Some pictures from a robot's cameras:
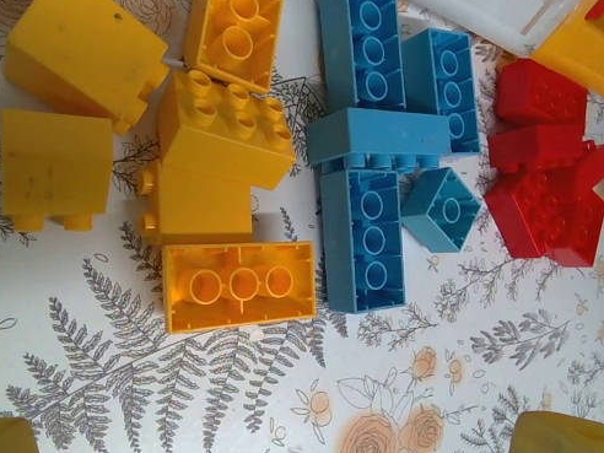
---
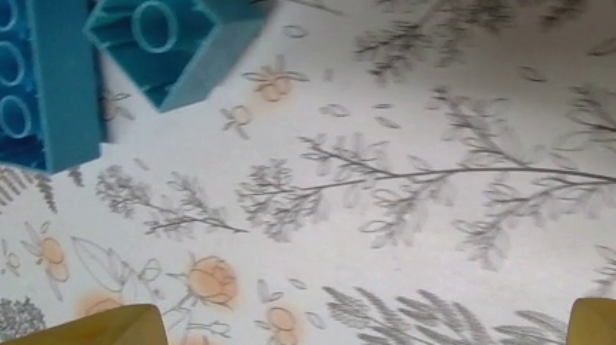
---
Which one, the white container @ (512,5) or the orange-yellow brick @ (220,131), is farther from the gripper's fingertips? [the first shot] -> white container
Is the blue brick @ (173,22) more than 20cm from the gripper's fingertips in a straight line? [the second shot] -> no
